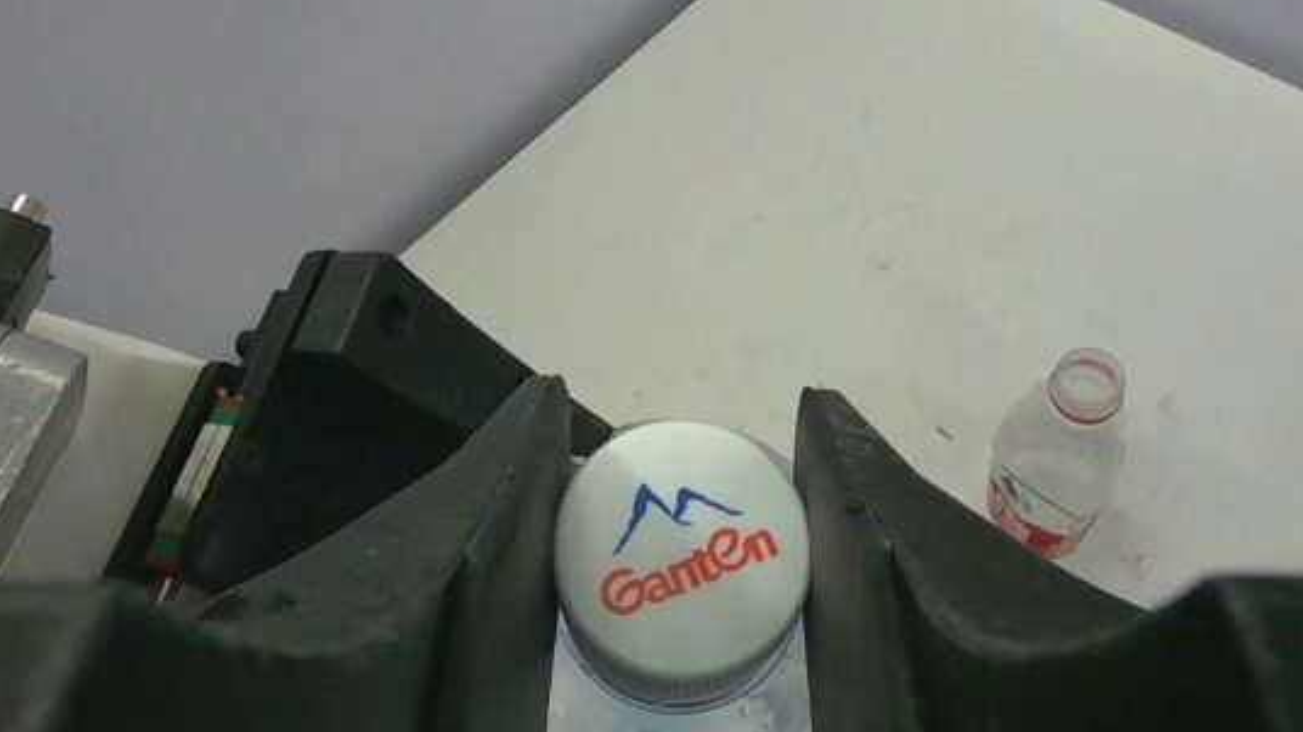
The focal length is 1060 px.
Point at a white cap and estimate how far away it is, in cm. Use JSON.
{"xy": [684, 536], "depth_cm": 11.7}
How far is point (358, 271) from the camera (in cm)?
19.0
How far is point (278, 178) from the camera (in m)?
0.690
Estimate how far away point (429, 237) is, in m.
0.792
